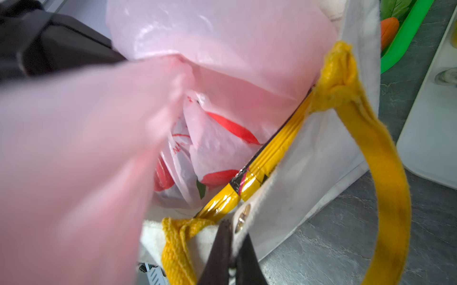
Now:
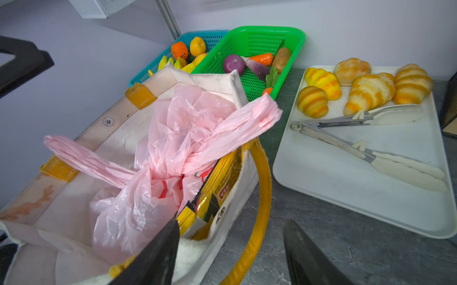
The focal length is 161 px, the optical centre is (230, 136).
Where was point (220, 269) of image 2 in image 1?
[309, 263]
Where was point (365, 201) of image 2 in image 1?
out of view
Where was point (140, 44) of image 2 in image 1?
out of view
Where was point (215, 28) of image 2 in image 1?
out of view
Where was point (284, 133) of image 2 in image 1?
[420, 91]
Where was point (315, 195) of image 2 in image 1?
out of view
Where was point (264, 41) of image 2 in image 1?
out of view
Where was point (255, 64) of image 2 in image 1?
out of view
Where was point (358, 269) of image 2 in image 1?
out of view
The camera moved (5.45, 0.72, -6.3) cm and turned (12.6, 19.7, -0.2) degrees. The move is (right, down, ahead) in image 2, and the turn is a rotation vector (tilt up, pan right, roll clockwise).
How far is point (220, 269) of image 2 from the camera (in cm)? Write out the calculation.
In image 1: (309, 263)
Lens distortion: small, but non-square pixels can throw off triangulation
Estimated depth ~ 28.2 cm
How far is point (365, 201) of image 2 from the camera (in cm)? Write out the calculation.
In image 1: out of view, so can't triangulate
Estimated depth ~ 27.8 cm
